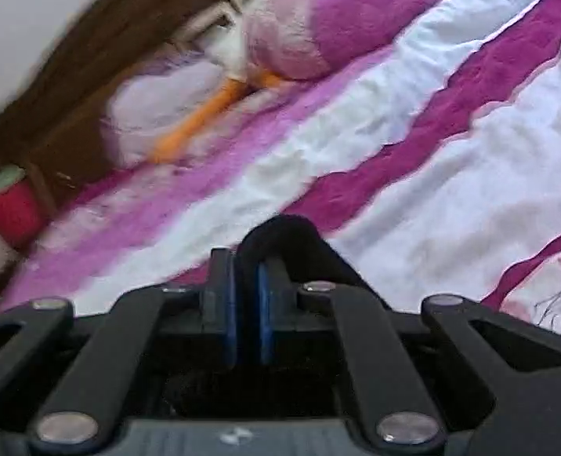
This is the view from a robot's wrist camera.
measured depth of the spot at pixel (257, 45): 122 cm
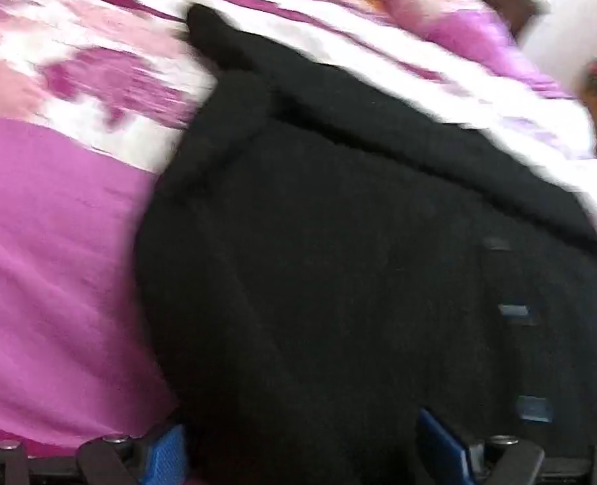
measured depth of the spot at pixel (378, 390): 17 cm
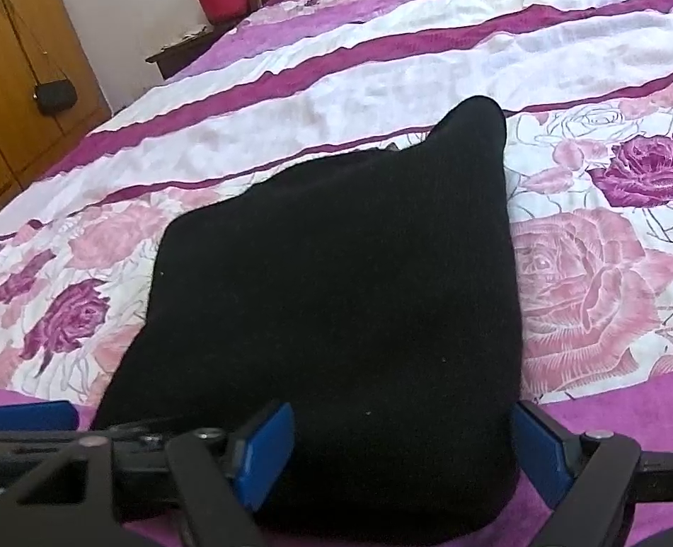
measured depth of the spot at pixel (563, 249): 25 cm
